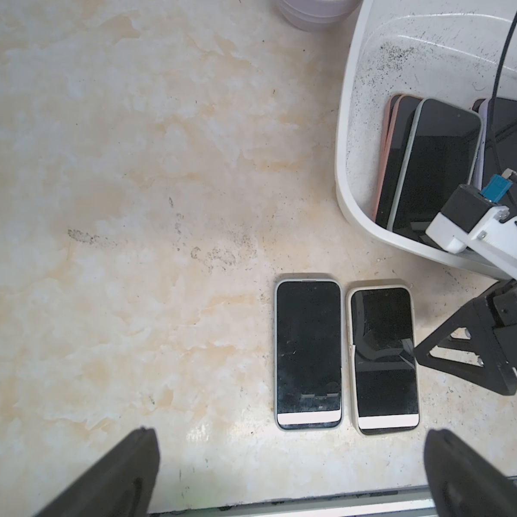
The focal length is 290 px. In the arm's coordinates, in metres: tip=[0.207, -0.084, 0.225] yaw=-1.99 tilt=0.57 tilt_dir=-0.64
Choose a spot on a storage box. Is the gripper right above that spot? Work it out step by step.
Storage box: at (346, 189)
Going straight down, the gripper lands at: (253, 339)
Offset right in the image ≈ 0.075 m
Offset up in the image ≈ 0.126 m
Image right, in the arm's axes = (cos(yaw), sin(yaw)) = (cos(-1.99), sin(-1.99)) = (-0.407, -0.913)
Image up, in the arm's axes = (-sin(yaw), cos(yaw)) = (0.913, -0.407)
Move = offset right × image right + offset up × image up = 0.075 × (-0.407, -0.913) + 0.126 × (0.913, -0.407) = (0.085, -0.120) m
Goal = tip + move = (0.207, -0.084) + (0.085, -0.120) = (0.292, -0.204) m
Distance to move = √(0.085² + (-0.120)²) = 0.147 m
Lined up (within 0.02 m)? 0.147 ≥ 0.02, so no
